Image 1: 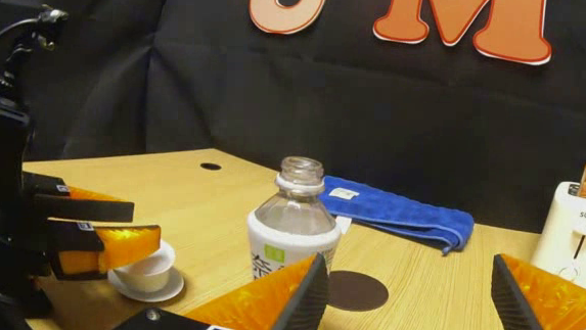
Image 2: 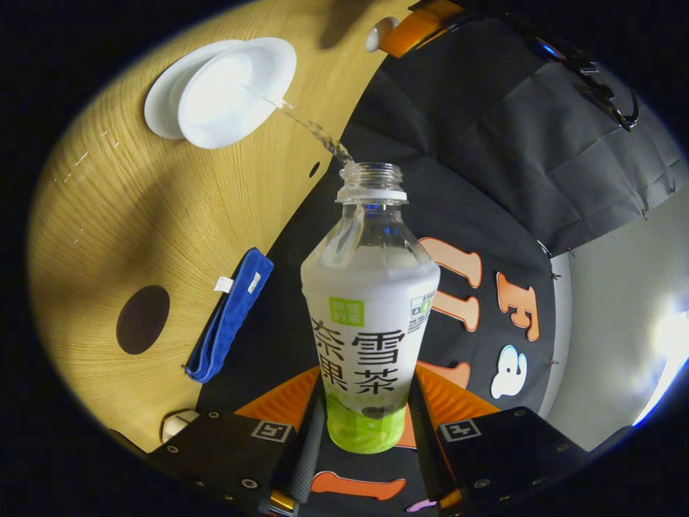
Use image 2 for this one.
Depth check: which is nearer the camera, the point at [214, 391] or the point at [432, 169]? point at [214, 391]
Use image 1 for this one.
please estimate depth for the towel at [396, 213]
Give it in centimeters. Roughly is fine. 57
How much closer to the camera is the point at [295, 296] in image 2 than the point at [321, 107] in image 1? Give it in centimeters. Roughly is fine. 17
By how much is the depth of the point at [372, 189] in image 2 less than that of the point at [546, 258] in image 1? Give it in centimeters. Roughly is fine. 26
